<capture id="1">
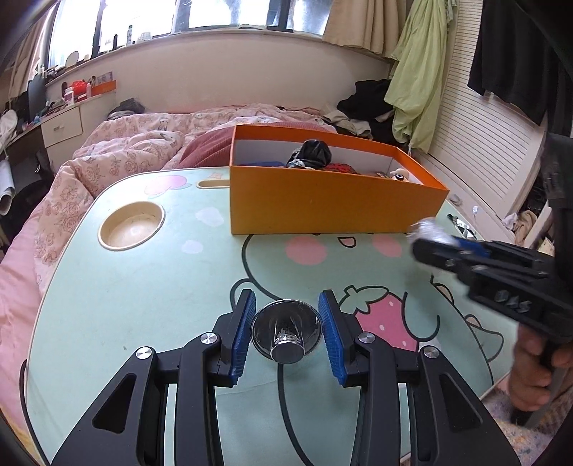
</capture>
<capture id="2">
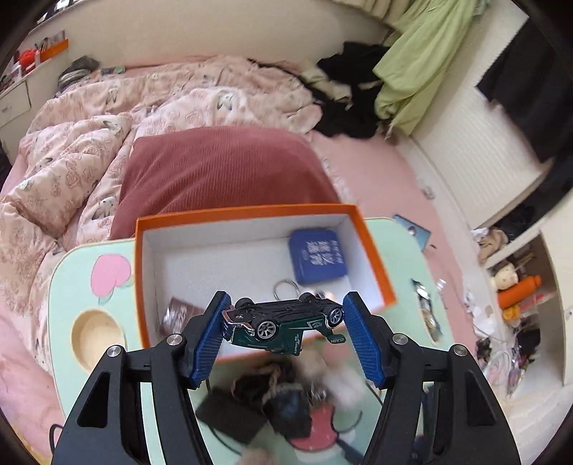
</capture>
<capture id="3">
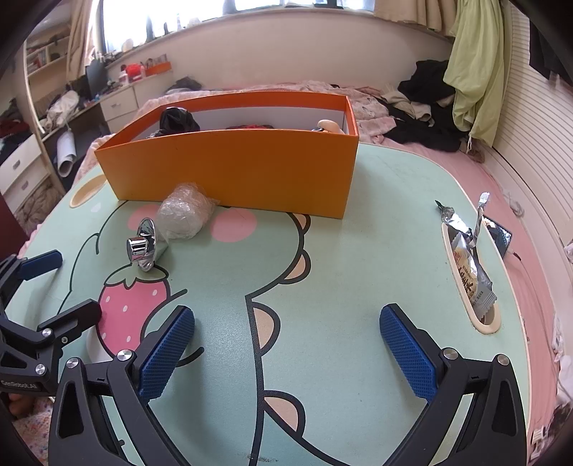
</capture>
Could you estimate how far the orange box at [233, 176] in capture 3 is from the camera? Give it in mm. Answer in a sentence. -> The z-distance from the camera to the orange box at [233, 176] in capture 3 is 150 mm.
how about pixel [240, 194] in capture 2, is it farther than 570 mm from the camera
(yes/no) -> no
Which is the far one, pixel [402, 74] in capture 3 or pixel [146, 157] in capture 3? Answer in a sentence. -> Of pixel [402, 74] in capture 3 and pixel [146, 157] in capture 3, the one farther from the camera is pixel [402, 74] in capture 3.
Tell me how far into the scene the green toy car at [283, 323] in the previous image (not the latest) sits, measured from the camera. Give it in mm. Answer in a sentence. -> The green toy car at [283, 323] in the previous image (not the latest) sits 99 mm from the camera.
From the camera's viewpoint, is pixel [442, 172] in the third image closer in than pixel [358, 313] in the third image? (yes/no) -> no
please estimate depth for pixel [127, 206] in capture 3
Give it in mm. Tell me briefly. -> Pixel [127, 206] in capture 3 is at a depth of 187 mm.
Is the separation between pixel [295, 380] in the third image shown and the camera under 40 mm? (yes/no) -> no
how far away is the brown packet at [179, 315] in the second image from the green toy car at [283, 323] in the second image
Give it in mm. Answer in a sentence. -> As the crow flies, the green toy car at [283, 323] in the second image to the brown packet at [179, 315] in the second image is 139 mm.
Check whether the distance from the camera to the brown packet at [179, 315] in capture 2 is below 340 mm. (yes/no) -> yes
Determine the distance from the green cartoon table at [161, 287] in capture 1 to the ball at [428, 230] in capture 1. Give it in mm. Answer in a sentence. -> The green cartoon table at [161, 287] in capture 1 and the ball at [428, 230] in capture 1 sit about 216 mm from each other.
